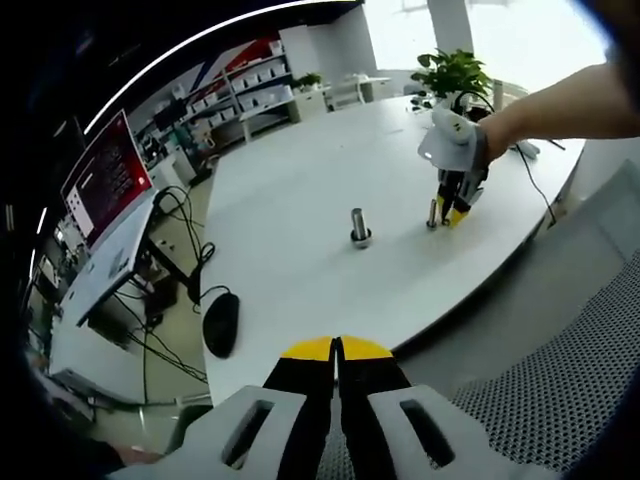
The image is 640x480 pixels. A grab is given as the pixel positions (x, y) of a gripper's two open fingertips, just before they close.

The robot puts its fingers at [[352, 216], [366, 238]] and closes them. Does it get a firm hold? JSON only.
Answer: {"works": true}

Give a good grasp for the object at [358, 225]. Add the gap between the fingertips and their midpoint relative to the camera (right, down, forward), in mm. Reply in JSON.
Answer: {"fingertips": [[348, 228], [371, 224]], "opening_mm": 37, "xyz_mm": [43, -25, 332]}

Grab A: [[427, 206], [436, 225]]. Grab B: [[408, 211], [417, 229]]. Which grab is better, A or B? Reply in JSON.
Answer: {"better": "A", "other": "misses"}

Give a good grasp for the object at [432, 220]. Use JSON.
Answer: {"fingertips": [[426, 207], [437, 224]]}

